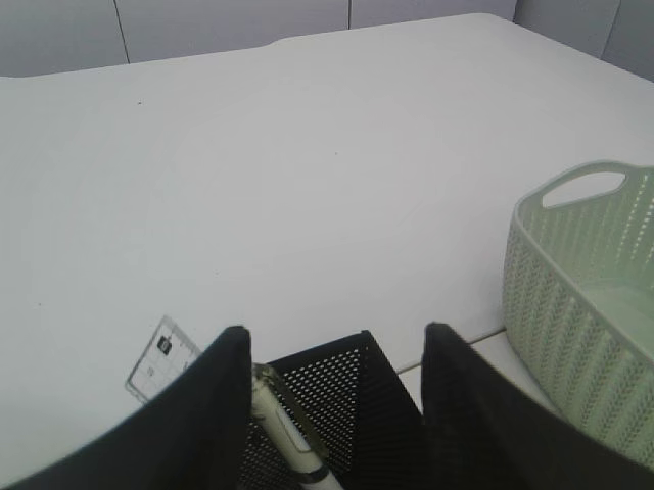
The distance between the lens and the surface at (x=622, y=391) is 0.23 meters.
The z-distance from the camera to the surface at (x=651, y=29) is 0.89 meters.
The camera sees the surface at (x=357, y=372) at a depth of 0.20 meters.
The surface at (x=448, y=66) appears at a camera distance of 0.70 meters.
